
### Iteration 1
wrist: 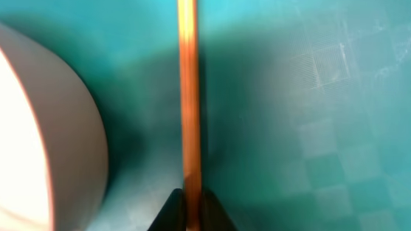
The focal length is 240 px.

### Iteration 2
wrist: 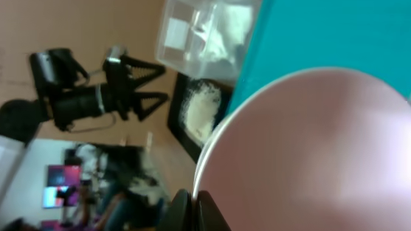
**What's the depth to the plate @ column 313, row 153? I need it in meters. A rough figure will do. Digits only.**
0.15

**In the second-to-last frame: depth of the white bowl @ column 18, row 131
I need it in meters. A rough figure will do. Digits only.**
0.11

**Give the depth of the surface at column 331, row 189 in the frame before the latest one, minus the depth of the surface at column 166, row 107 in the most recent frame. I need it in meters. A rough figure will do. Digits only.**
-0.75

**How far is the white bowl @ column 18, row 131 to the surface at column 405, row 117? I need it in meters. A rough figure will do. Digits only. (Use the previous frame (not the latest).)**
0.16

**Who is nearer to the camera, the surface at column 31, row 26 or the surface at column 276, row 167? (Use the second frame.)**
surface at column 276, row 167

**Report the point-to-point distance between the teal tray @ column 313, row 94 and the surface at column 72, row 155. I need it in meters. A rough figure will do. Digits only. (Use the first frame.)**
0.09

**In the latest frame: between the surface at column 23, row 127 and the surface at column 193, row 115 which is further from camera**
surface at column 193, row 115

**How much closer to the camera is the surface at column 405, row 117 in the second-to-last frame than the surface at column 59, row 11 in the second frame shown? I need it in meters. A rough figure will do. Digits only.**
0.60

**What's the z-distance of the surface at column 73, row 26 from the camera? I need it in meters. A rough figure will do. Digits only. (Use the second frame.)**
0.72

